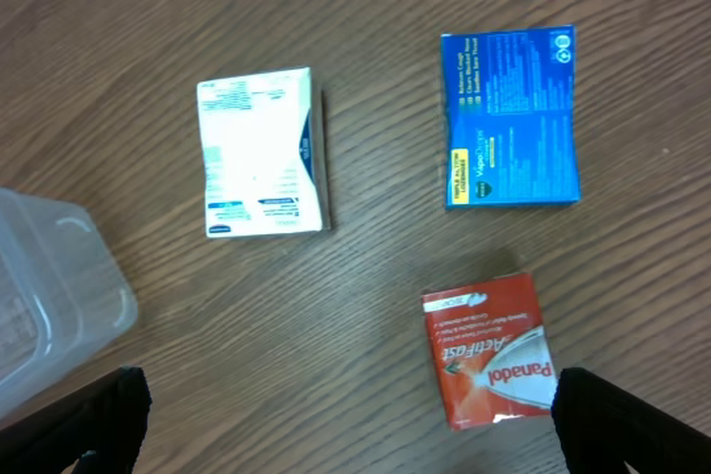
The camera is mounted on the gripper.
Operator: The distance from the gripper fingertips to the white box at (260,153) is what? Answer in mm. Reply in plain English.
Robot: The white box at (260,153) is located 220 mm from the end effector's fingertips.
Operator: you're the gripper. is the container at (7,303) less than 600 mm from your fingertips? Return a boolean.
Robot: True
Operator: Is the blue box at (511,116) on the left or right of the gripper as seen in the photo? Reply in plain English.
Robot: For alignment with the blue box at (511,116), the direction of travel is right.
Operator: In the camera's picture, would you move the gripper up or down to point at the blue box at (511,116)? Reply in plain English.
Robot: To line up on the blue box at (511,116), the camera view shows the gripper should go up.
Operator: Compute the distance along the gripper's forward axis from the finger tips to the blue box at (511,116). Answer in mm. Reply in plain English.
Robot: The approach depth from the fingertips to the blue box at (511,116) is about 203 mm.
Operator: How far left or right should I steer the arm to line up with the red Panadol box at (494,349)? Answer in mm. Reply in plain English.
Robot: The sideways correction needed to align the end effector with the red Panadol box at (494,349) is 92 mm to the right.
Operator: If the hand keeps moving straight where it points, how far until the fingertips are level with the red Panadol box at (494,349)? Answer in mm. Reply in plain English.
Robot: To be level with the red Panadol box at (494,349), the gripper must still advance 142 mm.
